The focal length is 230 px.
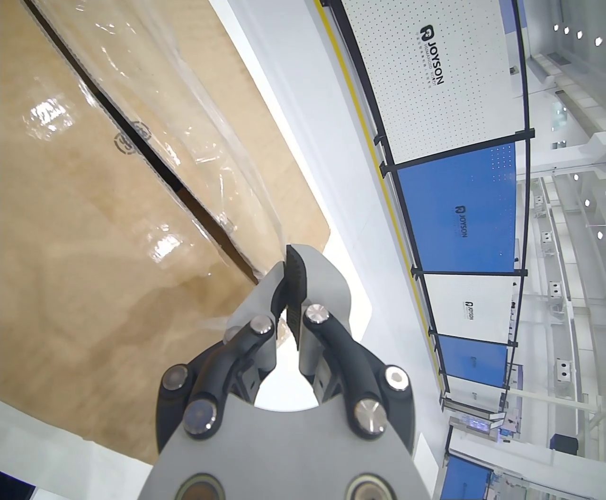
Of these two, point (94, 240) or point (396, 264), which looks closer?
point (94, 240)

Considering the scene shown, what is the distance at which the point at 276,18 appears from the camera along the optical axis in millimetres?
1305

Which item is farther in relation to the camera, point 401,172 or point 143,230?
point 401,172

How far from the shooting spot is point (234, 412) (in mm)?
58

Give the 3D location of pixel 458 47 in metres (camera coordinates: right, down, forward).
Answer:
(1.156, -1.428, 1.420)

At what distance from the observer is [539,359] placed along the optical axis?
3.64m

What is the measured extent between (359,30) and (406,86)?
573mm

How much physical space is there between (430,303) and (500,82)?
8.803ft

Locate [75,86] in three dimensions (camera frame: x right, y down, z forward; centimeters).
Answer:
(-9.4, -7.2, 9.0)

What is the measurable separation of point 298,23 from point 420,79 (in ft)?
3.32

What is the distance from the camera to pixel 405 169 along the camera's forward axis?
7.318ft

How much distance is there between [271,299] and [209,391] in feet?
0.14

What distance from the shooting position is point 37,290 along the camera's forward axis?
91 millimetres

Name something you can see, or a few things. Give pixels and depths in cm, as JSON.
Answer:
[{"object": "small round stamp", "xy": [127, 142], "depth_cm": 10.4}]

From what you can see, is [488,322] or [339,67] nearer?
[339,67]

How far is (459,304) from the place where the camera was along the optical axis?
2.93 metres

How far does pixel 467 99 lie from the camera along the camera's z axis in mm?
1599

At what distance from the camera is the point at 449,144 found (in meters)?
1.87
